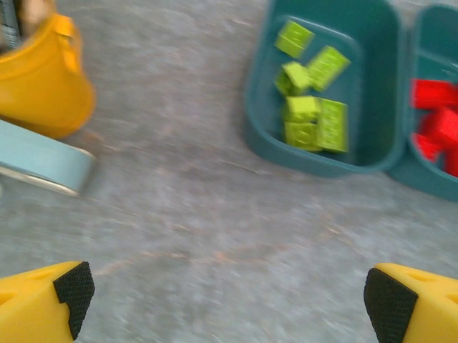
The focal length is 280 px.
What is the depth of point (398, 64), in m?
0.311
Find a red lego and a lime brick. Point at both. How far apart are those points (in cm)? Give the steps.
Red lego: at (431, 94), depth ≈ 35.9 cm
Lime brick: at (295, 37), depth ≈ 35.5 cm
Difference in the image plane ≈ 19.1 cm
Depth difference = 35.9 − 35.5 = 0.4 cm
Distance = √(difference in the image plane² + depth difference²) = √(19.1² + 0.4²) = 19.1 cm
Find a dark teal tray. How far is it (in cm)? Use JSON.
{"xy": [365, 28], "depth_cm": 36.6}
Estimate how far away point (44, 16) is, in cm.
20.0
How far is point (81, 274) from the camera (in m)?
0.087
